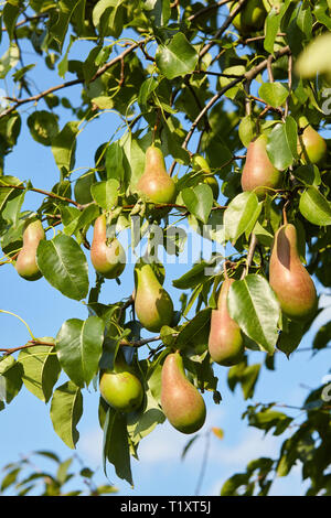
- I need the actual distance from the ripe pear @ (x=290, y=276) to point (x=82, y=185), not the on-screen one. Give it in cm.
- Roughly 48.3 centimeters
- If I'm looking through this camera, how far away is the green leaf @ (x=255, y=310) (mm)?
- Roughly 1173 millimeters
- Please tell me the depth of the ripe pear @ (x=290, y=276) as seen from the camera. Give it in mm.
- Roughly 1199 millimeters
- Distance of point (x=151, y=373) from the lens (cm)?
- Roughly 136.4 centimeters
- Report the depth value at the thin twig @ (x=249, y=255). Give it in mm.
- Roughly 1274 millimeters
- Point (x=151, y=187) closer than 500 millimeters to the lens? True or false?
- False
